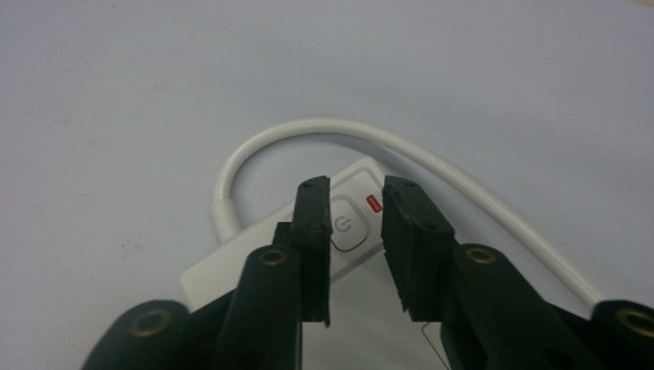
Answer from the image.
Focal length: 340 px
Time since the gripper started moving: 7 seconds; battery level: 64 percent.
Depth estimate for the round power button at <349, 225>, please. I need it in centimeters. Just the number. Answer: 11.9
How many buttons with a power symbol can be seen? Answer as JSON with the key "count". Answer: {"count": 1}
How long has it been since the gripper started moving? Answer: It has been 7 seconds since the gripper started moving.
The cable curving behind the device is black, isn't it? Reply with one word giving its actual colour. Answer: White
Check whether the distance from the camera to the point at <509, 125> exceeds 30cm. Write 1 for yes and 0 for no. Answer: 0
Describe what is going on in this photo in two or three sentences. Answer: A dark gripper is held over a plastic electrical device with a power button and a small indicator. A cable comes out of one end of the device and curves around behind it. Everything rests on a plain, pale surface.
